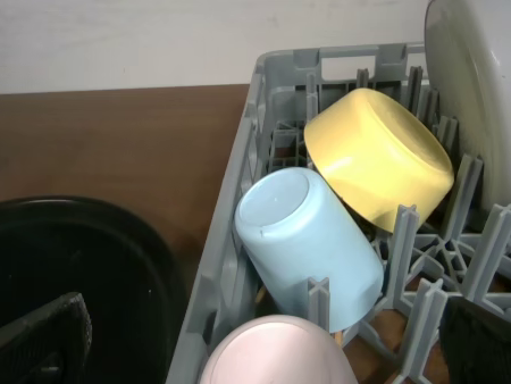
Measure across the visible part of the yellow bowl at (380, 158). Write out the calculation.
True span ≈ 10.2 cm
Edge pixels: (329, 108), (431, 210)
Apparent span = √((431 − 329)² + (210 − 108)²) = 144 px
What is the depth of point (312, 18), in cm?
54.7
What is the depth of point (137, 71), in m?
0.635
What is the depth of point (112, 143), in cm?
50.4
